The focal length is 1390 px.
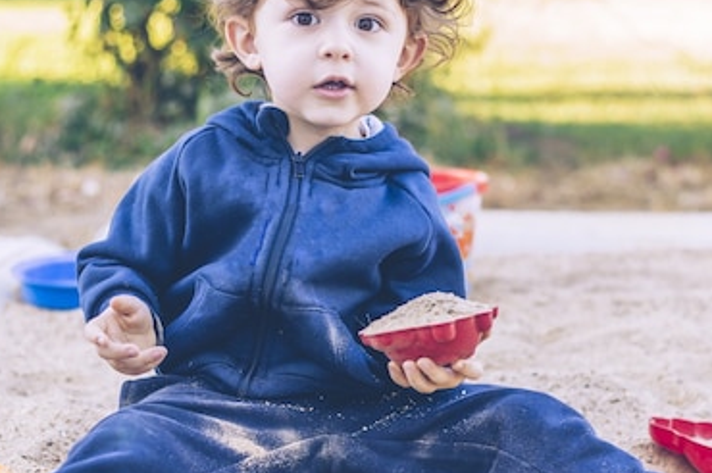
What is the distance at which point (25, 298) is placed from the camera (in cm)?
340

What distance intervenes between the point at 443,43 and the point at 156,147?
253cm

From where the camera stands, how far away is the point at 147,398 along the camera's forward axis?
86.6 inches

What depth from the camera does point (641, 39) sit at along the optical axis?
792cm

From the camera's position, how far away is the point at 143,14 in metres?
4.78

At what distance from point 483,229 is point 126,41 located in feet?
5.75

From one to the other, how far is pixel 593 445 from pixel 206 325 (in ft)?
2.08

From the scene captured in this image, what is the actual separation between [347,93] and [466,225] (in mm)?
1102

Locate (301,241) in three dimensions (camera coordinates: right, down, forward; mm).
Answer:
(-88, 8, 2231)

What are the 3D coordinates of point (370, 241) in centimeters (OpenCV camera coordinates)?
(2, 1, 225)

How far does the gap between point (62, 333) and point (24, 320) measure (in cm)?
14

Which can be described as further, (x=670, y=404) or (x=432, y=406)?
(x=670, y=404)

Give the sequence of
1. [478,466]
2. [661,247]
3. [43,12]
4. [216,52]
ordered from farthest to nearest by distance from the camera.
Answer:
1. [43,12]
2. [661,247]
3. [216,52]
4. [478,466]

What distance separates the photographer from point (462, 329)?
6.46ft

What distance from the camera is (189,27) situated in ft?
15.5

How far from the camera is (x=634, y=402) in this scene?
2.69 m

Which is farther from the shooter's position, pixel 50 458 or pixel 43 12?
pixel 43 12

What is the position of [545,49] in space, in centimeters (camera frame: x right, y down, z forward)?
(107, -106, 788)

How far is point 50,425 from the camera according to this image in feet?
8.24

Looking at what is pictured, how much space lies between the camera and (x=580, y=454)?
2086mm

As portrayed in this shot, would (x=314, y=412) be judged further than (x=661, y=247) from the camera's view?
No

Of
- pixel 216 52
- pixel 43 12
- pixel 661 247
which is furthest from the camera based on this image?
pixel 43 12

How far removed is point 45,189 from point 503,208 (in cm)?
153
